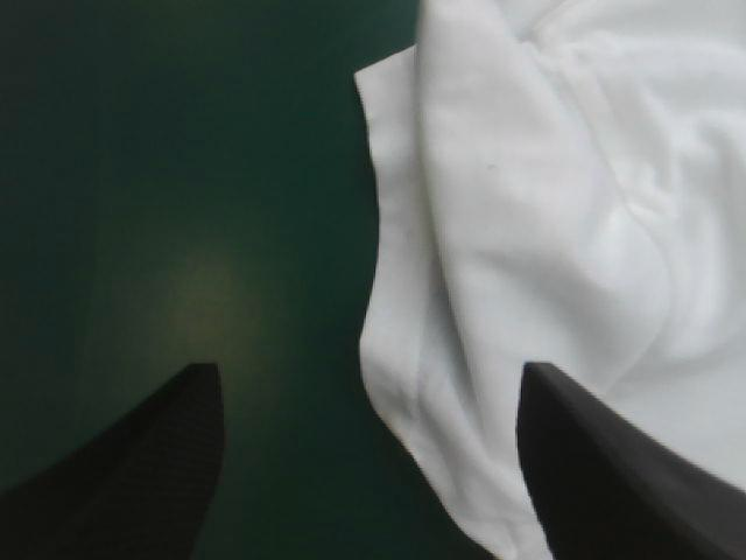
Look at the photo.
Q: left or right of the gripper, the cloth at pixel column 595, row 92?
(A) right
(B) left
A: (A) right
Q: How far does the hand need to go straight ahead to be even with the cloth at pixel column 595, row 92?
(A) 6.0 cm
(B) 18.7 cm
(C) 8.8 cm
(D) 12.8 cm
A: (D) 12.8 cm
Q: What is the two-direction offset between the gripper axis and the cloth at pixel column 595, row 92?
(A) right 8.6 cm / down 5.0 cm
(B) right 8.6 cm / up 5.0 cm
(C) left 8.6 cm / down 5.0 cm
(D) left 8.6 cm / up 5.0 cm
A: (B) right 8.6 cm / up 5.0 cm
